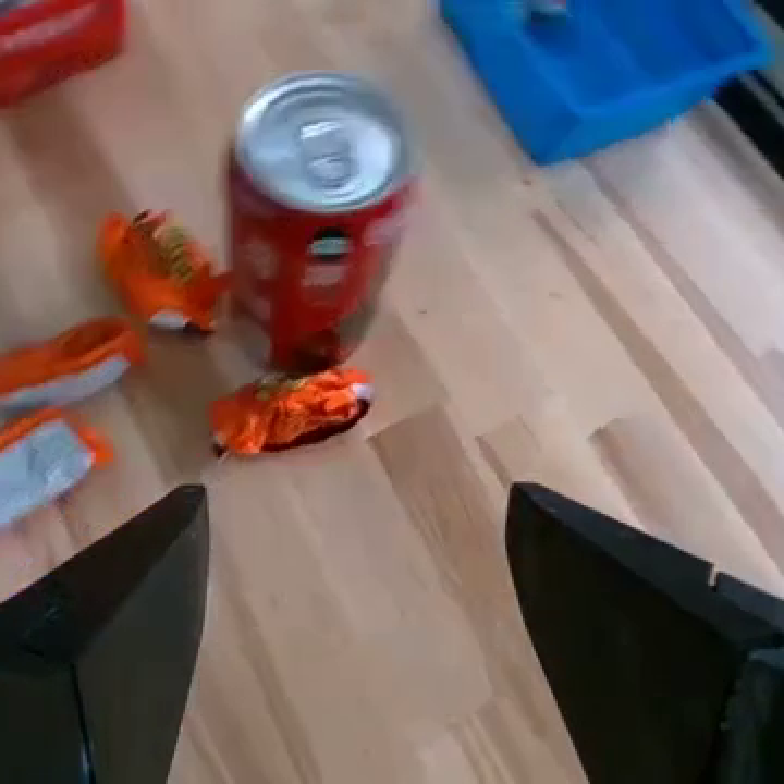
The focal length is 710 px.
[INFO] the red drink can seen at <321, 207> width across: 5.7 centimeters
